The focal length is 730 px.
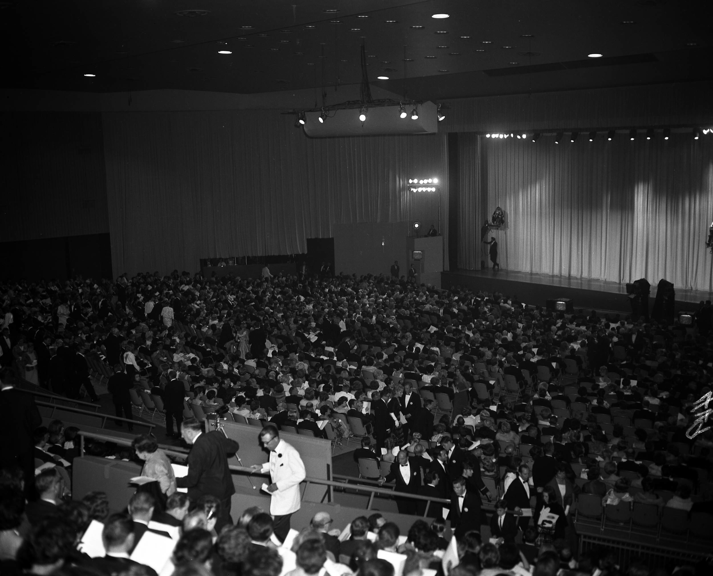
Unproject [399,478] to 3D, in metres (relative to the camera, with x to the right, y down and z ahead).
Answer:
(0.47, 2.10, 8.01)

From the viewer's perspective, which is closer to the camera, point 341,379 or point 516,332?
point 341,379

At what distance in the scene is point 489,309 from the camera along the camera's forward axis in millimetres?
19109

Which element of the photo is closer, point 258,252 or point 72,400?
point 72,400

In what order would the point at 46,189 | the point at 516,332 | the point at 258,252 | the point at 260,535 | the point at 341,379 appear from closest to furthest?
1. the point at 260,535
2. the point at 341,379
3. the point at 516,332
4. the point at 46,189
5. the point at 258,252

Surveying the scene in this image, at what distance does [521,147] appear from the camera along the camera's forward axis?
28.2 m

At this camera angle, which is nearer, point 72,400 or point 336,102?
point 72,400

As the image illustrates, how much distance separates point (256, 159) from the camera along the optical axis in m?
28.3

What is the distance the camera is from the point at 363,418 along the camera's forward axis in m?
11.2

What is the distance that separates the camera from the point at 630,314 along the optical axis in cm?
2202

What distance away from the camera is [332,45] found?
49.0 feet

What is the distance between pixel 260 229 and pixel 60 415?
18482mm

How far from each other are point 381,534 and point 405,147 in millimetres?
25532

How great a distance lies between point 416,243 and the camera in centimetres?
2817

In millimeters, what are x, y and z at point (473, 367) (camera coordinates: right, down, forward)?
(2311, 1570, 14391)

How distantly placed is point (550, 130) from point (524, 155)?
4630mm

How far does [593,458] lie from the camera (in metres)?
9.43

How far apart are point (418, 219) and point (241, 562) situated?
25876 mm

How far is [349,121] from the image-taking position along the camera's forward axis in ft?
48.5

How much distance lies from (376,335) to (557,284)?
12.1 meters

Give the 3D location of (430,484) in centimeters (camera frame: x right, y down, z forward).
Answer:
(79, 210, 777)

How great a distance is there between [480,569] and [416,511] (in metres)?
3.11

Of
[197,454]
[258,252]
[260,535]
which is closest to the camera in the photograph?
[260,535]
